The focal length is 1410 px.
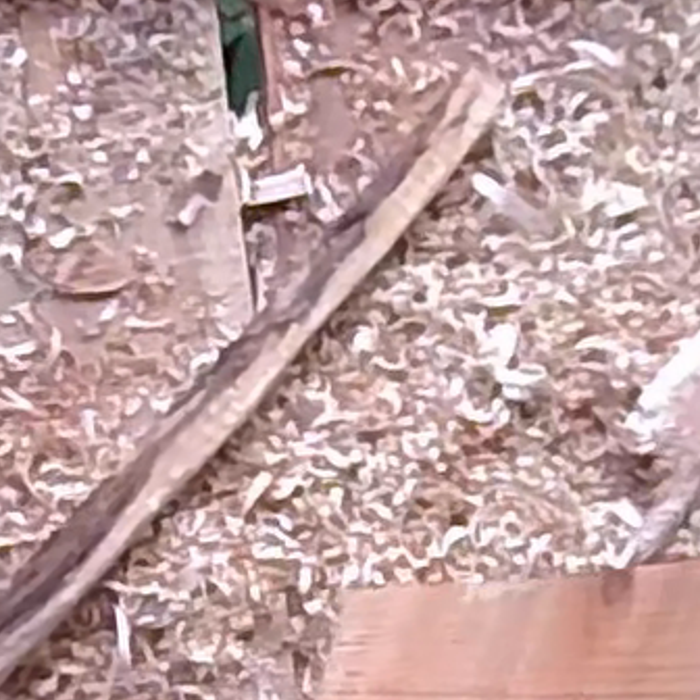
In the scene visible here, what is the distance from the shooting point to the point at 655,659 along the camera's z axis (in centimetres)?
29.6

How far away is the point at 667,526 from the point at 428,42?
229mm

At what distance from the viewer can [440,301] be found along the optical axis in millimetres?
568

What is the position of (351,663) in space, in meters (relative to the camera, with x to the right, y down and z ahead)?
(0.000, 0.080, 0.359)

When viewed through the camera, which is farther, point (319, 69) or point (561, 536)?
point (319, 69)

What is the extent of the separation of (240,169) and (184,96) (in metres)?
0.040

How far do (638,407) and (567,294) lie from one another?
56mm

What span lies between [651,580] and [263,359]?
25.1 cm

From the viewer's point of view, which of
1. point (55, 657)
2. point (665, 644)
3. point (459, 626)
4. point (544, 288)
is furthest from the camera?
point (544, 288)

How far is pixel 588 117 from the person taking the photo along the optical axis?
60.2 centimetres

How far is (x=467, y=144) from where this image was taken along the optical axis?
58.6 centimetres

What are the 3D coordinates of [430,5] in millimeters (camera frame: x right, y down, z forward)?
(34, -148, 620)

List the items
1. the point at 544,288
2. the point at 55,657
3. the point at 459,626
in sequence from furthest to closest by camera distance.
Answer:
1. the point at 544,288
2. the point at 55,657
3. the point at 459,626

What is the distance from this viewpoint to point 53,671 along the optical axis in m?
0.503

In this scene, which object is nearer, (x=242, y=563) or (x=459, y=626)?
(x=459, y=626)

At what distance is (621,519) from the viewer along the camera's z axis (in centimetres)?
54.1

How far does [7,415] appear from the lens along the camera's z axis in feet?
1.759

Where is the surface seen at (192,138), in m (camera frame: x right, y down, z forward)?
(-0.065, -0.087, 0.583)

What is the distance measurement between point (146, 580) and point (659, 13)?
0.323m

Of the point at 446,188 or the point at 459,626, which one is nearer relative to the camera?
the point at 459,626

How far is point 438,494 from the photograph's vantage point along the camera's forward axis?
0.540 metres

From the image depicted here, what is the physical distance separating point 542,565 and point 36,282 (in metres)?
0.225

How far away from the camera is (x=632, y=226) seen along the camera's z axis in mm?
587
